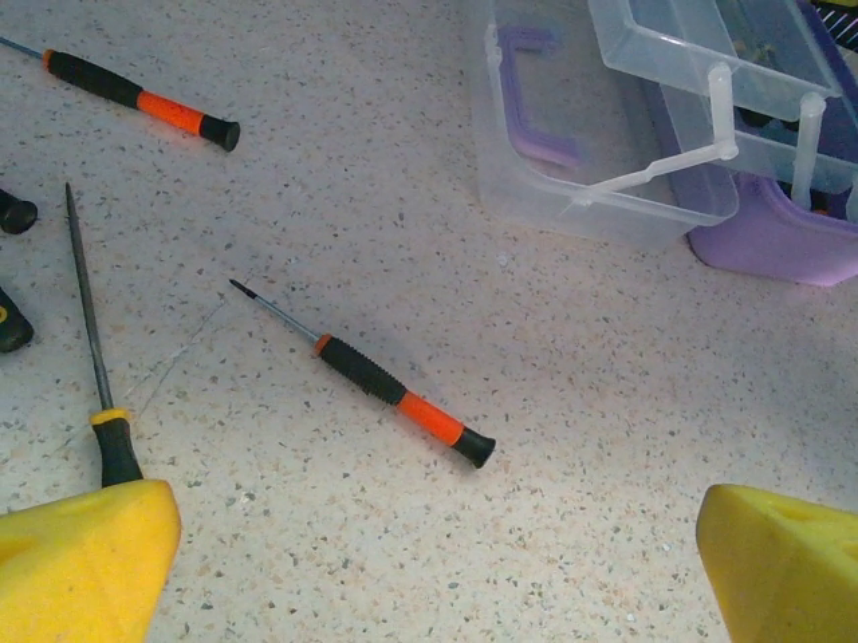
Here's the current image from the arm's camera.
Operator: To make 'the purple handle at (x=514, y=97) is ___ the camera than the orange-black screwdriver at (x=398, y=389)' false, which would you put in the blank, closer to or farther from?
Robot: Closer to
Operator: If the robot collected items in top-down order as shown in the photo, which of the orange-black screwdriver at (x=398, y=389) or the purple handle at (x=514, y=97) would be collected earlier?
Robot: The purple handle
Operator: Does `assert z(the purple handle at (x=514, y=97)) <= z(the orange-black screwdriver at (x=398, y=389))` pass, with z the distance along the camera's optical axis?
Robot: No
